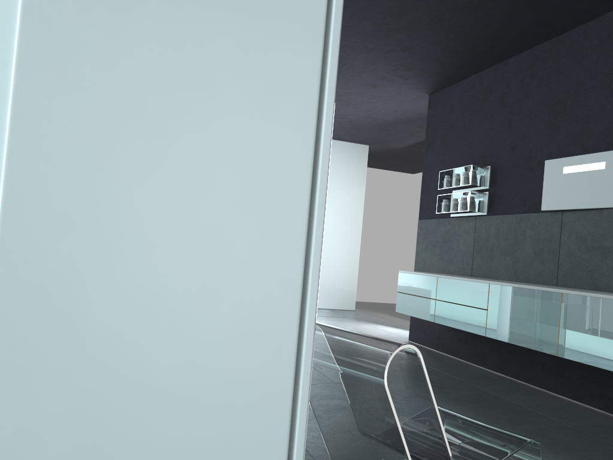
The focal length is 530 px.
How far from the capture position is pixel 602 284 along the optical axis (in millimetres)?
4927

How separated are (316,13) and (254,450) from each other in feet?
1.95

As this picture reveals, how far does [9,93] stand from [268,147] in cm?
31

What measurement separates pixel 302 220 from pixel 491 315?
4951mm

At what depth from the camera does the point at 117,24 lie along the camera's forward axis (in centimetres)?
64

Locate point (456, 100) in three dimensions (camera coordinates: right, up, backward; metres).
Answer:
(2.12, 1.99, -7.49)

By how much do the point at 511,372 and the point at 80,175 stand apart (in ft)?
20.1

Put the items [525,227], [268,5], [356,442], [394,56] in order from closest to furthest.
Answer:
[268,5] → [356,442] → [525,227] → [394,56]

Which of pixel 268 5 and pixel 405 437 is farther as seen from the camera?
pixel 405 437

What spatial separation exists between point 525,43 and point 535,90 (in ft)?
1.78

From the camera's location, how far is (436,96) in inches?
315

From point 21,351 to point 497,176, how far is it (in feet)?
21.4

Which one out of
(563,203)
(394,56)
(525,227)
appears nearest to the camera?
(563,203)

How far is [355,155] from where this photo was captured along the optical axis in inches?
472

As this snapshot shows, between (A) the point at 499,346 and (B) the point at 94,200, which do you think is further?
(A) the point at 499,346

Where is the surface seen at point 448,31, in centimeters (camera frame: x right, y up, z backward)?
(157, 233, -588)

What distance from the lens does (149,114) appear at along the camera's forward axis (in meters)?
0.66

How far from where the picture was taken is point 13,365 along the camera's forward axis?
2.00 ft

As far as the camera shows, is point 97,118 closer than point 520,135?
Yes

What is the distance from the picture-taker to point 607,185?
4.93 metres

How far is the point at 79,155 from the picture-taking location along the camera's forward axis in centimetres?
63

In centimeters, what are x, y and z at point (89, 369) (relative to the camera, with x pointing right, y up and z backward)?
(-26, -15, -64)

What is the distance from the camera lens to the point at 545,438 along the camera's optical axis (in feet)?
12.8
